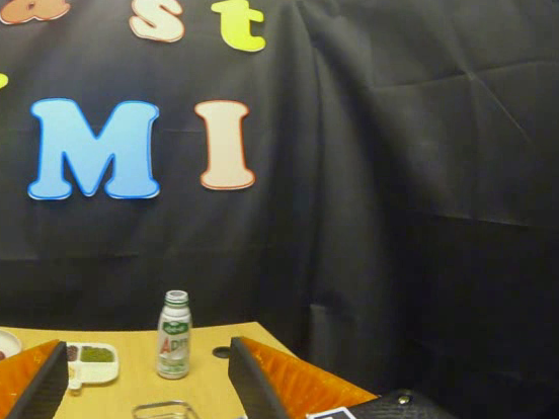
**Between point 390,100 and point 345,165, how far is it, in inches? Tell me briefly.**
Straight-line distance, point 345,165 to point 390,100: 10.5 in.

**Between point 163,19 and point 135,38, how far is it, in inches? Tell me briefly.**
Straight-line distance, point 135,38 to point 163,19: 5.4 in.

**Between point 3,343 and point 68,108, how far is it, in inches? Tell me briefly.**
Straight-line distance, point 68,108 to point 3,343: 27.4 in.

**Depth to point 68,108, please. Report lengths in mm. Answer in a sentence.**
The range from the camera to point 68,108 is 698 mm.

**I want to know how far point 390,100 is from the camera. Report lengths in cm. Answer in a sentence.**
The distance between the lens and point 390,100 is 86.8 cm.

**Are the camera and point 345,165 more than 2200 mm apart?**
no

